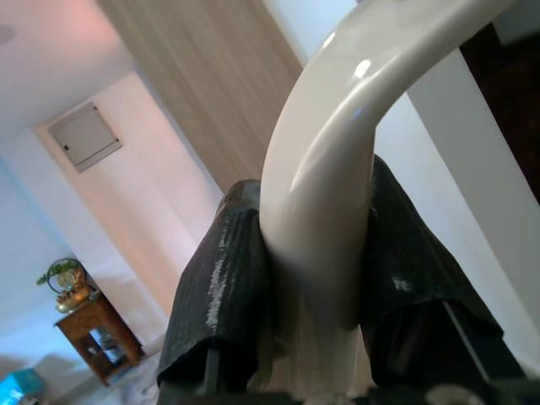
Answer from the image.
1. Depth of the spot at pixel x=510, y=235 from the viewer?
[1] 76.1 centimetres
[2] 110.5 centimetres
1
2. Depth estimate for the spot at pixel x=477, y=194, please.
[1] 140.1 centimetres
[2] 74.6 centimetres
[3] 39.7 centimetres
2
3. Check whether the spot at pixel x=470, y=99 lies at a greater depth than the spot at pixel x=240, y=137.
[1] No
[2] Yes
1
4. What's the camera depth reading for the spot at pixel x=253, y=97?
[1] 101.9 centimetres
[2] 207.3 centimetres
1
5. Not the pixel distance, the real one: how far is the spot at pixel x=427, y=180 from the spot at pixel x=470, y=99?
[1] 5.4 centimetres
[2] 12.7 centimetres
[3] 19.6 centimetres
[4] 8.3 centimetres
3
6. the depth at the spot at pixel x=427, y=180?
[1] 16.9 centimetres
[2] 7.8 centimetres
[3] 36.9 centimetres
[4] 80.3 centimetres
4
